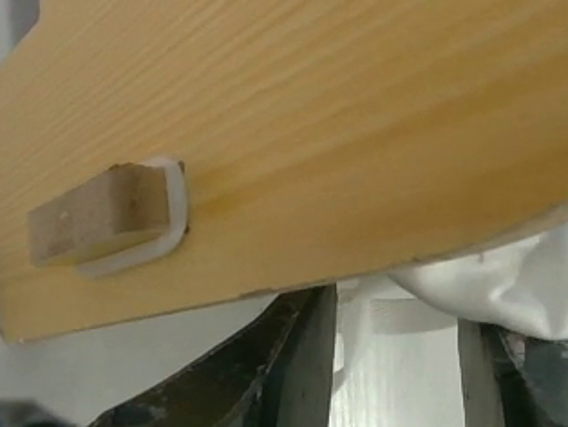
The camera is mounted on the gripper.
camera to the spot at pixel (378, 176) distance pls 7.0 cm
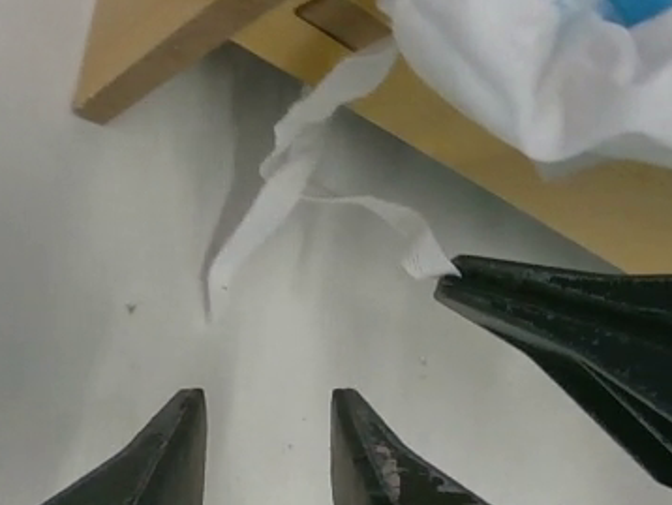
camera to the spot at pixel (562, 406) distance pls 32.3 cm
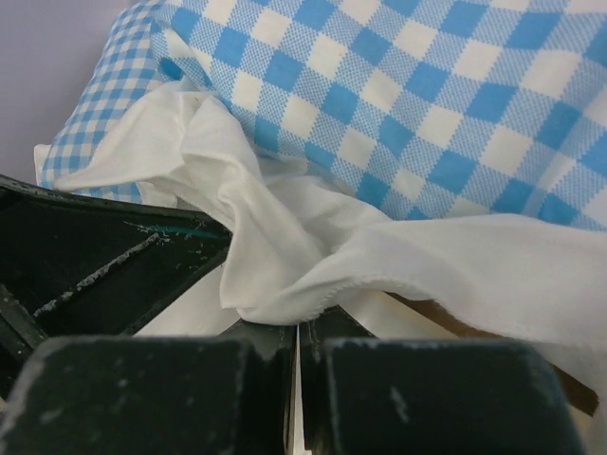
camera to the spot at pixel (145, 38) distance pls 30.0 cm
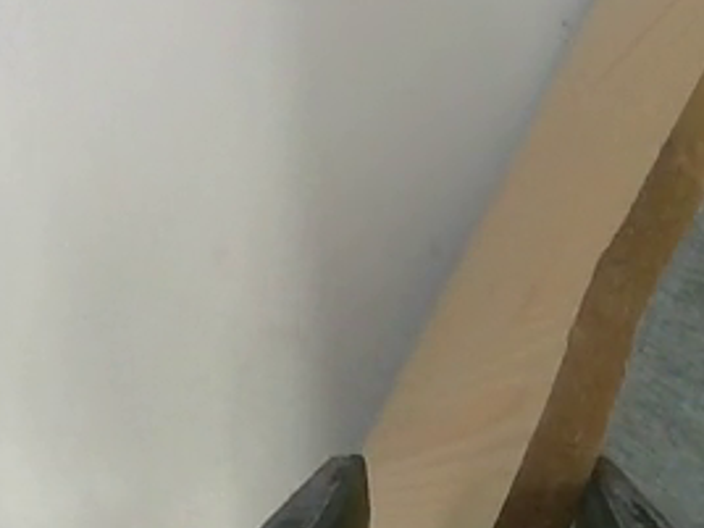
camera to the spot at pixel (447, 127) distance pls 40.3 cm
